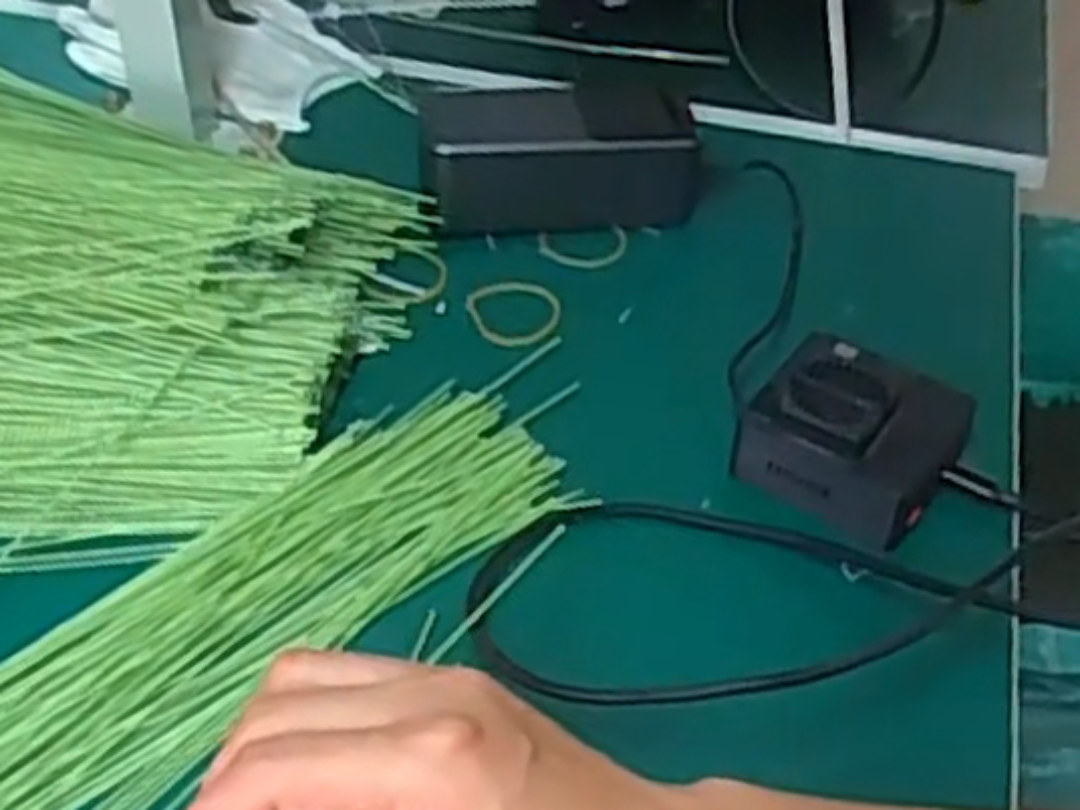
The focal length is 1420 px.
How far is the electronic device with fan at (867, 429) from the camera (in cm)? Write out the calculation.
Edges: (760, 387), (937, 490)
Physical size ≈ 8.4 cm
Size in the image = √((937 - 760)² + (490 - 387)²) = 205 px
Depth = focal length · physical size / size in the image = 1420 · 8.4 / 205 = 58.2 cm
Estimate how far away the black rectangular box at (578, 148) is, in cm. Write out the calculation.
Edges: (420, 164), (702, 151)
Physical size ≈ 13.7 cm
Size in the image = √((702 - 420)² + (164 - 151)²) = 282 px
Depth = focal length · physical size / size in the image = 1420 · 13.7 / 282 = 69.0 cm
